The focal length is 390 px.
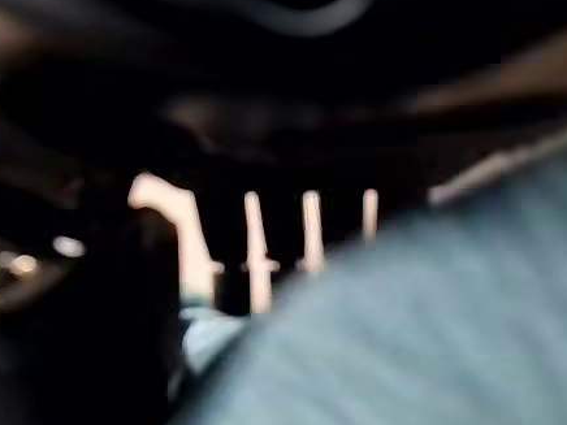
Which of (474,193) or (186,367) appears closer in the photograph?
(474,193)

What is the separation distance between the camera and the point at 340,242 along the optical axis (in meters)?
0.12

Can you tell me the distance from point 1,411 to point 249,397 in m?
0.04

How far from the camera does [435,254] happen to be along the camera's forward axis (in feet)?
0.21

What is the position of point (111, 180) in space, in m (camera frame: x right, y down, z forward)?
(-0.028, -0.005, 0.071)

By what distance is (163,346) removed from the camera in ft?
0.26

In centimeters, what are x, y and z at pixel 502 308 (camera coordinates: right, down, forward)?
(3.4, 1.5, 5.5)

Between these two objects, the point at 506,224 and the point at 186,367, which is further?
the point at 186,367

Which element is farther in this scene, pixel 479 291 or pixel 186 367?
pixel 186 367

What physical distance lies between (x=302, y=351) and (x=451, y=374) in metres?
0.03

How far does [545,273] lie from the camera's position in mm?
55

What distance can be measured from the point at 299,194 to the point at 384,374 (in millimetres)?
51

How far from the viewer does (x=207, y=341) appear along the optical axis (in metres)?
0.12

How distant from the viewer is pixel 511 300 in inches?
2.18

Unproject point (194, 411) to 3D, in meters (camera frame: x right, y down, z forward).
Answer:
(-0.017, 0.037, 0.072)

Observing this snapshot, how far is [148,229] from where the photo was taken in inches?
2.96

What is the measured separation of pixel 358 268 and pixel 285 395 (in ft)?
0.08

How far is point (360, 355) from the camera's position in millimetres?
61

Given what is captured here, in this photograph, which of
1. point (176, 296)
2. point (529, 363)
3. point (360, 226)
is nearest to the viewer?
point (529, 363)

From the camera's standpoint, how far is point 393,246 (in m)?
0.07

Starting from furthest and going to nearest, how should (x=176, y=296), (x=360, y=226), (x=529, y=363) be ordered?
(x=360, y=226) > (x=176, y=296) > (x=529, y=363)
